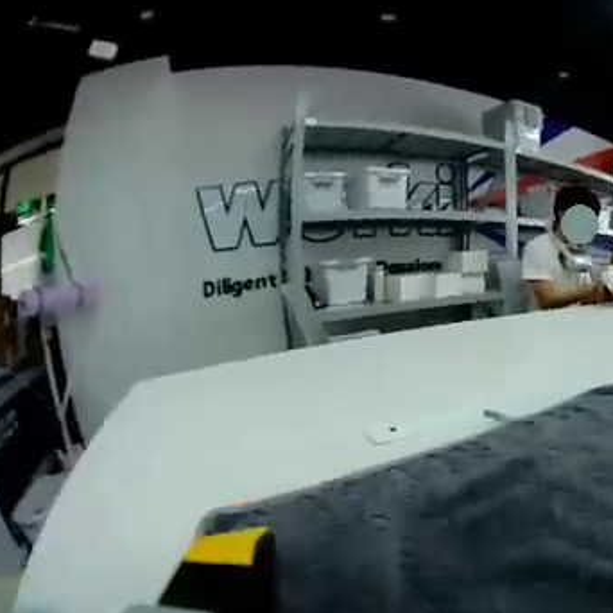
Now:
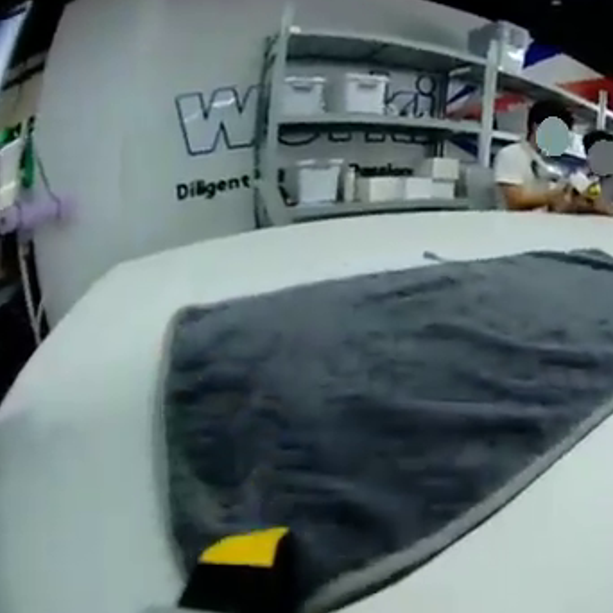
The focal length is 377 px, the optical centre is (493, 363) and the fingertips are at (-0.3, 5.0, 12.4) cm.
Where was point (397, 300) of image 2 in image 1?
[469, 507]
